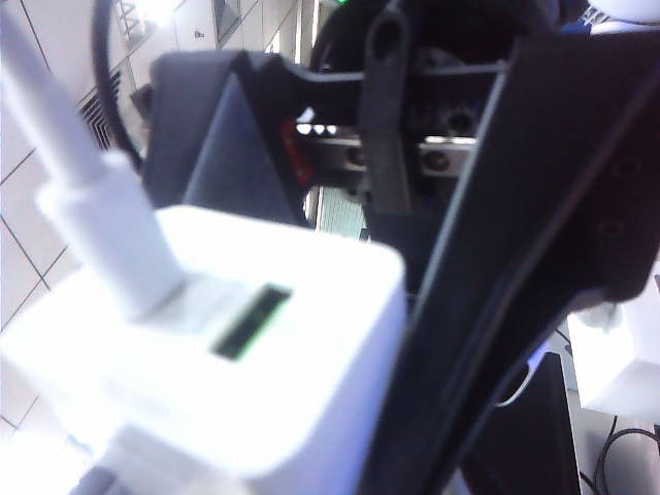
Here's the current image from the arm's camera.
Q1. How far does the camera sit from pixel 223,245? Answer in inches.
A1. The camera is 2.5 inches from pixel 223,245.

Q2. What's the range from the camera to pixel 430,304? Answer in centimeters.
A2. About 6.2 centimeters from the camera.

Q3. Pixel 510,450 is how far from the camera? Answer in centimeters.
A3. Somewhere near 45.1 centimeters.

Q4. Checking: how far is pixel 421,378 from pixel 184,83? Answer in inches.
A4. Straight line: 3.0 inches.

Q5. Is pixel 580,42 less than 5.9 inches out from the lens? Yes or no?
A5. yes

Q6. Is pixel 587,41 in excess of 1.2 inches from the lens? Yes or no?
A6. yes

